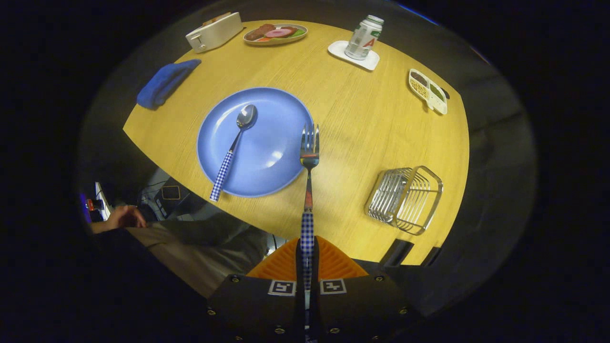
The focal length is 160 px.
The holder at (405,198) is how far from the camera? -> Around 6.6 in.
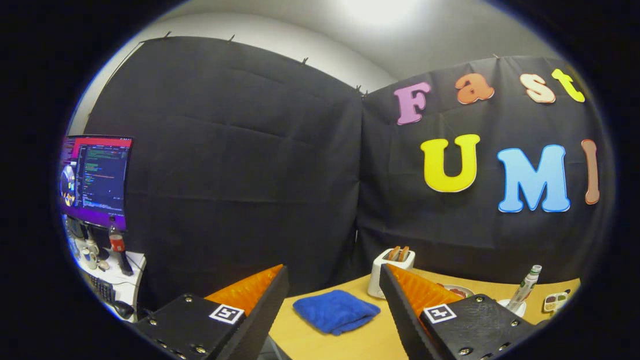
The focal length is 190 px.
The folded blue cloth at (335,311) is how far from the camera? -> Around 14.2 in.
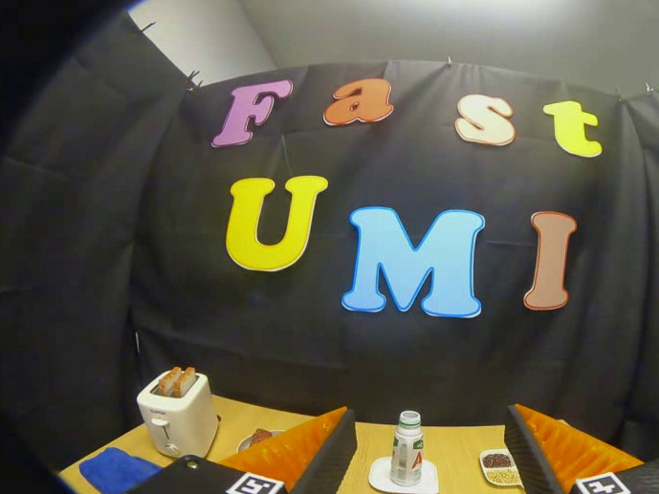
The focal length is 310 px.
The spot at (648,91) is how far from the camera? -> Around 23.0 in.
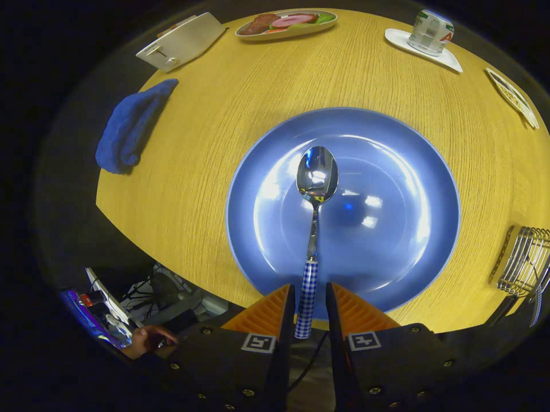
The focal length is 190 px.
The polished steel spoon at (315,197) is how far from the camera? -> Around 6.1 in.
